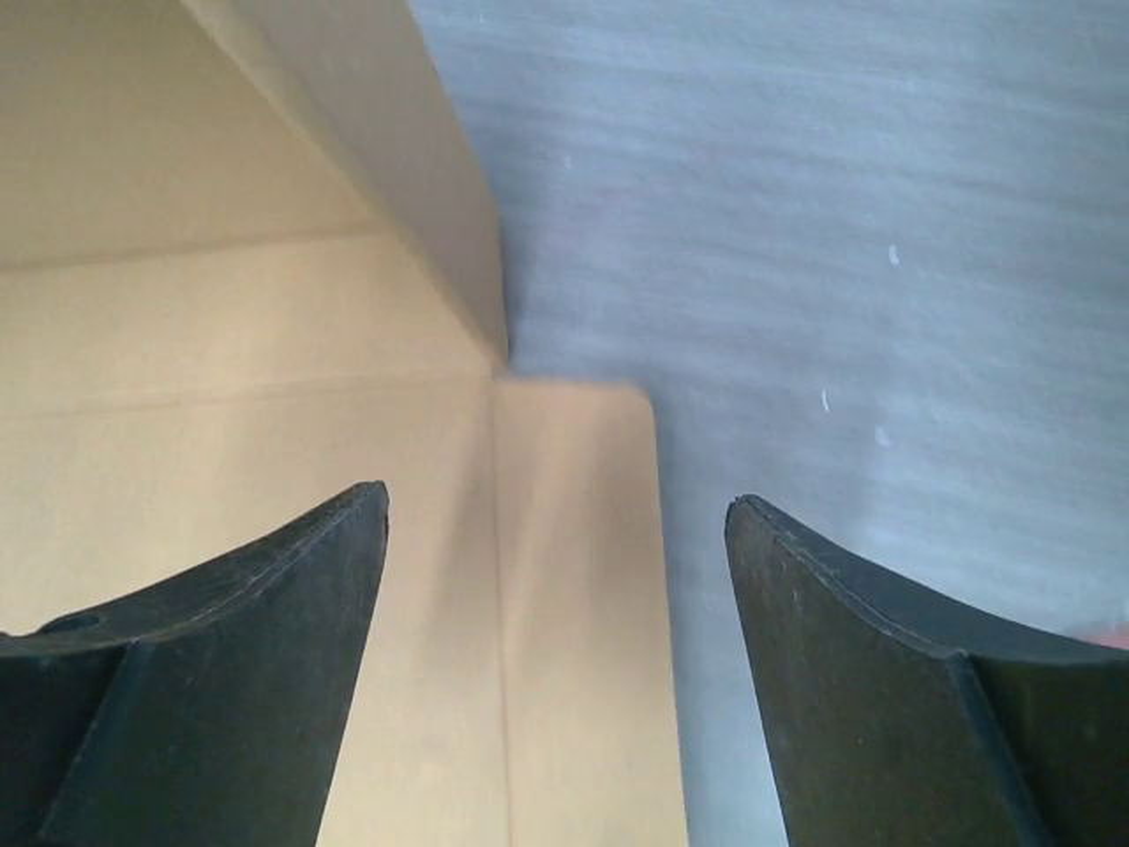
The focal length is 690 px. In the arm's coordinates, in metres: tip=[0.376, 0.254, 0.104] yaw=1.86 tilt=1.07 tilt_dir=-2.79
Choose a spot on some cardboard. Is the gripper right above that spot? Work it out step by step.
Cardboard: pixel (253, 322)
Where the gripper would land: (588, 525)
Error right in the picture ≈ -0.124 m
Error up in the picture ≈ 0.074 m
Picture right, in the arm's axes = (cos(yaw), sin(yaw)) = (cos(1.86), sin(1.86)) = (-0.285, 0.958)
Picture up, in the arm's axes = (-sin(yaw), cos(yaw)) = (-0.958, -0.285)
Move = error right × picture right + error up × picture up = -0.124 × (-0.285, 0.958) + 0.074 × (-0.958, -0.285) = (-0.036, -0.140) m
Target = tip + move = (0.376, 0.254) + (-0.036, -0.140) = (0.340, 0.114) m
Distance to move = √((-0.036)² + (-0.140)²) = 0.145 m
Lined up (within 0.02 m)? 0.145 ≥ 0.02, so no
